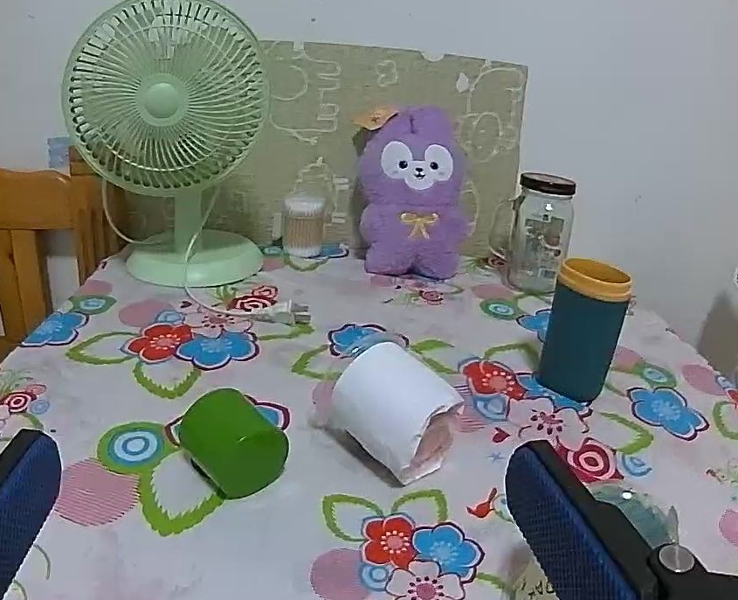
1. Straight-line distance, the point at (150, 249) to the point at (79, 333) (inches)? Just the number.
7.9
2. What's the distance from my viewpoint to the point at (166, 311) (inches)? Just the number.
20.5
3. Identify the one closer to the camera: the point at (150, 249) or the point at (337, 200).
point at (150, 249)
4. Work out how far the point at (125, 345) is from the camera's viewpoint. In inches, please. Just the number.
17.8
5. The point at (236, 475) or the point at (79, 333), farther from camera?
point at (79, 333)
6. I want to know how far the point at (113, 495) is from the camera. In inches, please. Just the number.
11.1
